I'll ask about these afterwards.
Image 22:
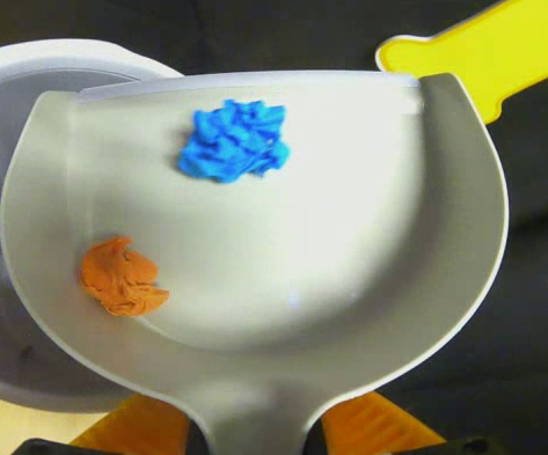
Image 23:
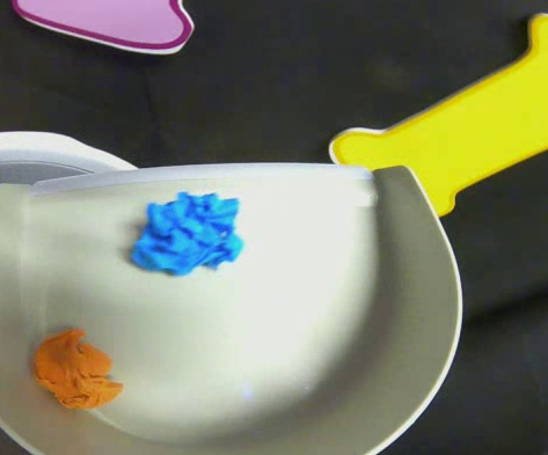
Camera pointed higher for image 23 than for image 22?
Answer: yes
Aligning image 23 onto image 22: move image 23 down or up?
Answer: up
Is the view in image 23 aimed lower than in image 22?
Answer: no
